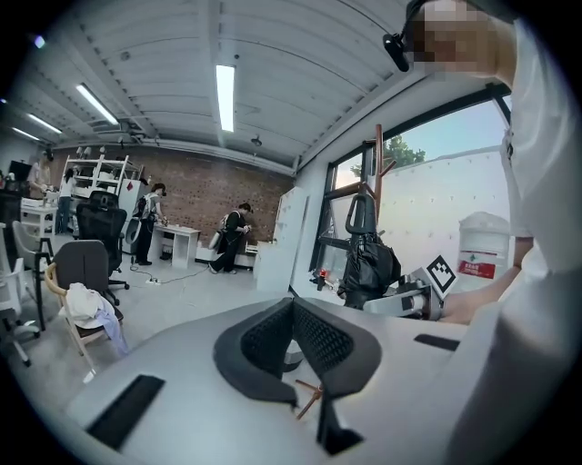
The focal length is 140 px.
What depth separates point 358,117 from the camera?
133.8 cm

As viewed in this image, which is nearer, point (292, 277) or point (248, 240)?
point (292, 277)

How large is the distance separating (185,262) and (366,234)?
2.999m

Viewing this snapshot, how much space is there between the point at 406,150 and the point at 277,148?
8.112 feet

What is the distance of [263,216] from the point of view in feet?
10.509

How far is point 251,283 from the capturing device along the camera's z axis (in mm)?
2397

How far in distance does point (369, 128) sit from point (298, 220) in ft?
5.689

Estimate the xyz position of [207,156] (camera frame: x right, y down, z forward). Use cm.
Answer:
(-193.0, -173.9, 265.0)

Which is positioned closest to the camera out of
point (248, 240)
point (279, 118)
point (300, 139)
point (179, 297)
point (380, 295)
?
point (380, 295)

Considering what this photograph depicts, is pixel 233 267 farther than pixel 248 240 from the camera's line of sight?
No

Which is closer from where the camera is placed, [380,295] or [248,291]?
[380,295]

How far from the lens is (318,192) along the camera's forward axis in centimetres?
245.6

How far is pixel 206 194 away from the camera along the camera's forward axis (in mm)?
2720

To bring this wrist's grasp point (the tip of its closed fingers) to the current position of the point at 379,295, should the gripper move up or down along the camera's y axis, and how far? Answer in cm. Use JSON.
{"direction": "down", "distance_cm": 4.6}

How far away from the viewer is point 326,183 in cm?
248.1

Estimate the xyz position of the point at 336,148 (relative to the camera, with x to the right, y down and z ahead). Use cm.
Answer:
(72.5, -137.4, 199.9)

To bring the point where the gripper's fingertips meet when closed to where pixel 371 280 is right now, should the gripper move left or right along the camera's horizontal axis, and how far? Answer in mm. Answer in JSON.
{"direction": "right", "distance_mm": 109}

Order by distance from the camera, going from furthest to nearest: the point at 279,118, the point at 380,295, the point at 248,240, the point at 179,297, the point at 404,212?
1. the point at 248,240
2. the point at 279,118
3. the point at 179,297
4. the point at 404,212
5. the point at 380,295

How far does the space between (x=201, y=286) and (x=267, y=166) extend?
270.5 cm

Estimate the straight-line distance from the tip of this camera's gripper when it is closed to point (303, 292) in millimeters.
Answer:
2104

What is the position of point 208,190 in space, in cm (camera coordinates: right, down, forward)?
(-184.6, -93.2, 272.6)

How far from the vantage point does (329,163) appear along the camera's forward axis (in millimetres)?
2490

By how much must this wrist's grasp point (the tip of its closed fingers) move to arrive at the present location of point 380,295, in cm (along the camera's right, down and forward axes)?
(13.1, 4.7, 7.3)

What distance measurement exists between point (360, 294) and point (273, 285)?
2.298 m

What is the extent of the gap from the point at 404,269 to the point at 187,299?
2.437 metres

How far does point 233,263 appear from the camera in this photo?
8.699 feet

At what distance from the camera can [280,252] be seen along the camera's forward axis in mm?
2285
